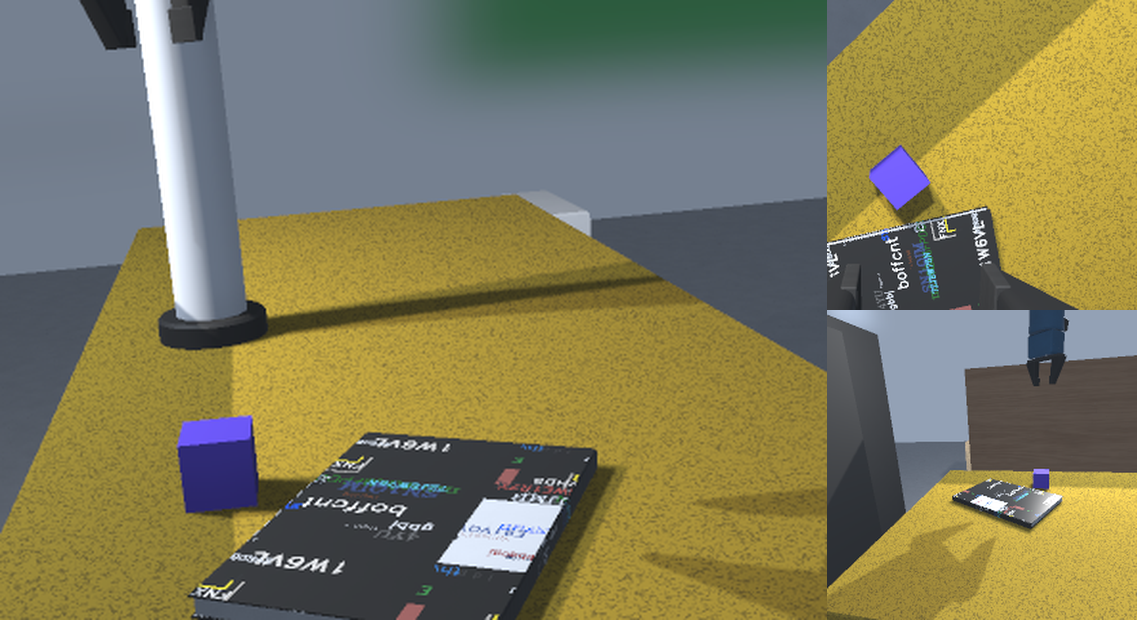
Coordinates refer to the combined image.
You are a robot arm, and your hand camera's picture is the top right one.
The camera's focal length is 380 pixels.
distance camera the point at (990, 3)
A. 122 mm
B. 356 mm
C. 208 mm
B

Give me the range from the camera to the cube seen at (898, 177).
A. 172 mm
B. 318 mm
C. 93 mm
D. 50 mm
B

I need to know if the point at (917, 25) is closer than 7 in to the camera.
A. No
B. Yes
A

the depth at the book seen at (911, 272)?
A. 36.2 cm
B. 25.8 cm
A

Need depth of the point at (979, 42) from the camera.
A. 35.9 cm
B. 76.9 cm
A

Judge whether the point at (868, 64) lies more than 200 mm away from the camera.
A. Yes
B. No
A

